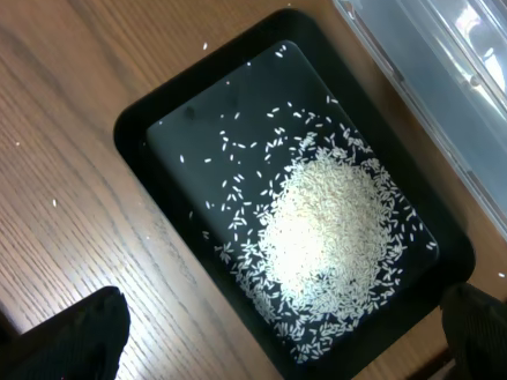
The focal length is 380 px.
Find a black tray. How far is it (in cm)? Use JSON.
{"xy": [176, 126], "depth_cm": 32.3}
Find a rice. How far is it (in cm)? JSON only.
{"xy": [321, 230], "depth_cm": 33.2}
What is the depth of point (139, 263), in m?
0.32
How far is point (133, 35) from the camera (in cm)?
32.6
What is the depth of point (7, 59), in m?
0.31
